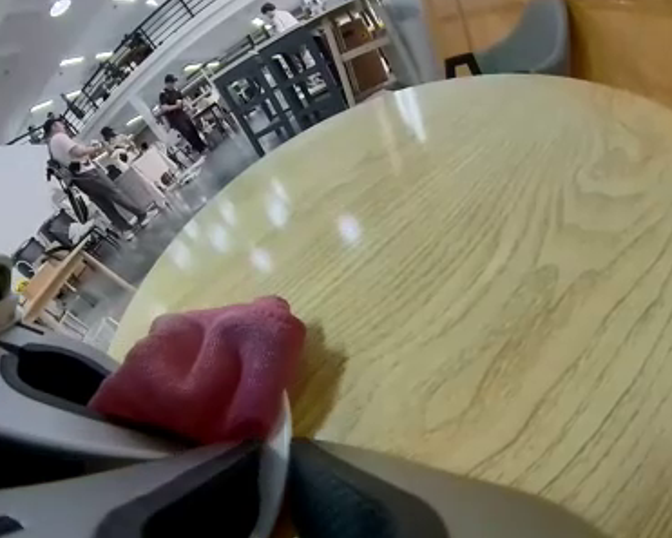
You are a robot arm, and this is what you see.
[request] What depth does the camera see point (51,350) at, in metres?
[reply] 0.08
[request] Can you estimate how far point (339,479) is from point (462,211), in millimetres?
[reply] 155
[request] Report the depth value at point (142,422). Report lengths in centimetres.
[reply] 8
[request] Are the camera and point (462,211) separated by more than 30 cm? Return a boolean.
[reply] false
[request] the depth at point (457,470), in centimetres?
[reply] 8
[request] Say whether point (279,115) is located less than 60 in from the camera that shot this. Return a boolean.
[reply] false
